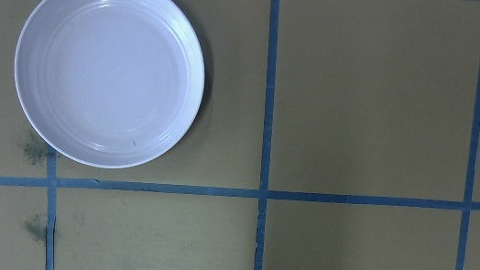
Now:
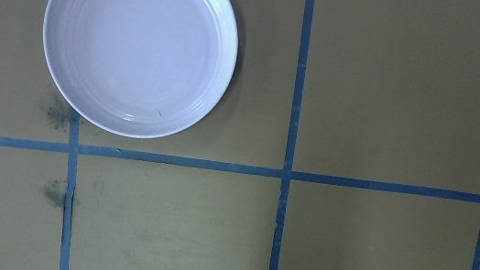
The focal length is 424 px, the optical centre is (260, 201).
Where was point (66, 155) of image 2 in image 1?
[45, 189]
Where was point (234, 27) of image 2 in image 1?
[200, 53]
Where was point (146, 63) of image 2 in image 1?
[117, 95]
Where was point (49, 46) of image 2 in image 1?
[20, 85]
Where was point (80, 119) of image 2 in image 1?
[56, 153]
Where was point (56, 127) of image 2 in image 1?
[33, 163]
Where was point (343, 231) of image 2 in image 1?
[323, 246]
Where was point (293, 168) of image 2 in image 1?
[269, 188]
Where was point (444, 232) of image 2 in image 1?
[424, 240]
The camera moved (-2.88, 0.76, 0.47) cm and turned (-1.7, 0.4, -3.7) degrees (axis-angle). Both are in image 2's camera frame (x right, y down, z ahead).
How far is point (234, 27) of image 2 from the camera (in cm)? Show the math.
In image 1: (200, 53)
Lens distortion: small
Without the rotation = (200, 53) rotated by (1.7, -0.4, 3.7) degrees = (207, 35)
Parallax in x = 207 - 234 = -27 px
Pixels from centre = 207 - 260 = -53 px
Depth = (focal length × move right - pixels from centre × move ahead) / parallax = (424 × (-2.88) - (-53) × 0.47) / (-27) = (-1221.12 - (-24.91)) / (-27) = -1196.21 / (-27) = 44.3 cm
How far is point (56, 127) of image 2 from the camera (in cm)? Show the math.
In image 1: (33, 163)
Lens distortion: small
Without the rotation = (33, 163) rotated by (1.7, -0.4, 3.7) degrees = (32, 135)
Parallax in x = 32 - 56 = -24 px
Pixels from centre = 32 - 260 = -228 px
Depth = (focal length × move right - pixels from centre × move ahead) / parallax = (424 × (-2.88) - (-228) × 0.47) / (-24) = (-1221.12 - (-107.16)) / (-24) = -1113.96 / (-24) = 46.4 cm
